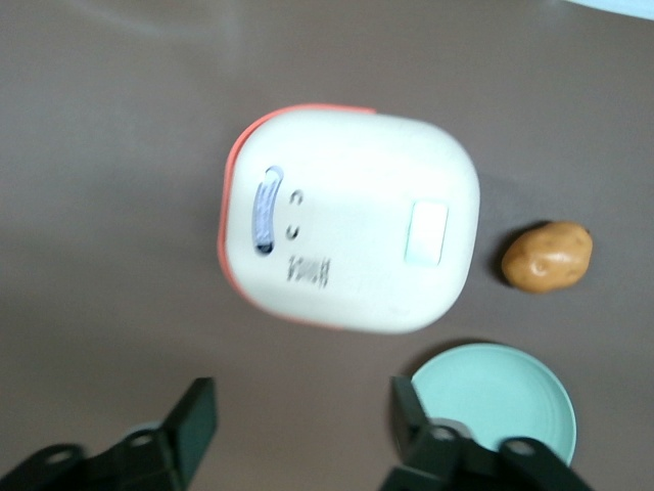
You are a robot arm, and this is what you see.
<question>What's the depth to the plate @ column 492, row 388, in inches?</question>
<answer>18.0</answer>
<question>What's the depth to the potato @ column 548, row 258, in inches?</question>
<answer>15.6</answer>
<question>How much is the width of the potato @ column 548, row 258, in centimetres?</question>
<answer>9.0</answer>
